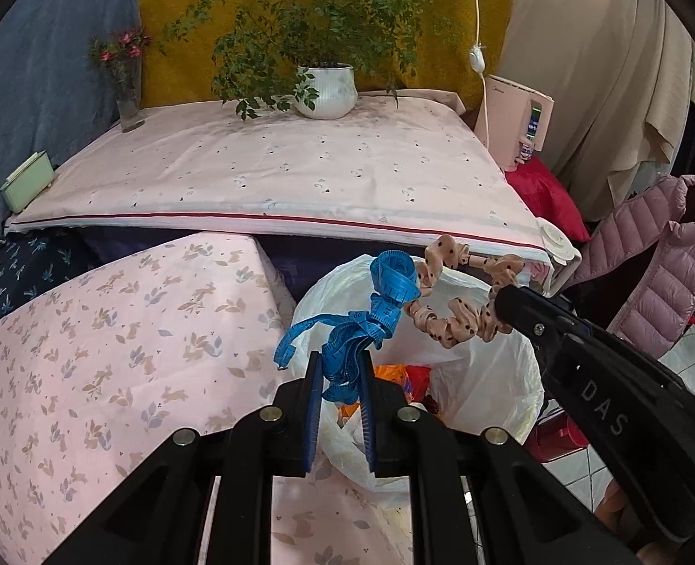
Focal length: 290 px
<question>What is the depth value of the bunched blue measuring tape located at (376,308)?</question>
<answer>121 millimetres.</answer>
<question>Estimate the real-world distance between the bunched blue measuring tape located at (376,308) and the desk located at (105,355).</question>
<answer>323 millimetres.</answer>
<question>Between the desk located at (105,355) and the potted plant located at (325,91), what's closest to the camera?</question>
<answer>The desk.</answer>
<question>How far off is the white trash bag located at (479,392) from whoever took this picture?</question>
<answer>315 millimetres.</answer>
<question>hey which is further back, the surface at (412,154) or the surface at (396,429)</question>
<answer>The surface at (412,154).</answer>
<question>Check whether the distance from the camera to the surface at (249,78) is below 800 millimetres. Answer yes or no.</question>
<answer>Yes.</answer>
